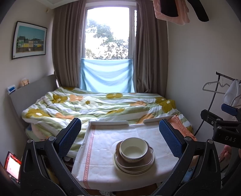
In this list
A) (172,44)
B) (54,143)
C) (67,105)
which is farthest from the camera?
(172,44)

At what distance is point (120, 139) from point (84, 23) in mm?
1892

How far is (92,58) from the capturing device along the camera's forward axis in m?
1.63

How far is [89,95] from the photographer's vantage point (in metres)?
1.47

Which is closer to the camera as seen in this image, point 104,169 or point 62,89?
point 104,169

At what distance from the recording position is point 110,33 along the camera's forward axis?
4.961 feet

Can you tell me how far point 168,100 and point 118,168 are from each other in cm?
106.4

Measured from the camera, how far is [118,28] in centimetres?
148.8

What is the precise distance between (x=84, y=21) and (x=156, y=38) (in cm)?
138.6

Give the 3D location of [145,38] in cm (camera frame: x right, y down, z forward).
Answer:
(42.4, -94.4, 136.0)

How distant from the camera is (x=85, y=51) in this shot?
156.5cm

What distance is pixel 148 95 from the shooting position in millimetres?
1540

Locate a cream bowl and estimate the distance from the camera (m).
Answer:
(133, 149), 0.367 m

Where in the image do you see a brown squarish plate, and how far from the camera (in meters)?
[134,163], 0.290 meters

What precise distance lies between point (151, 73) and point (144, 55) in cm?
33.6

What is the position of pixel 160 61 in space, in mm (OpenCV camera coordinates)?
(707, -558, 1494)

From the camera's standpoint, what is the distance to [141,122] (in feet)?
3.01

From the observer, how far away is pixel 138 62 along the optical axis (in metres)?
1.56

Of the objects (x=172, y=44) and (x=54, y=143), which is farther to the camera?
(x=172, y=44)

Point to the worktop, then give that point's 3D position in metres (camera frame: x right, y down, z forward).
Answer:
(105, 151), at (-0.078, 0.300, 0.414)
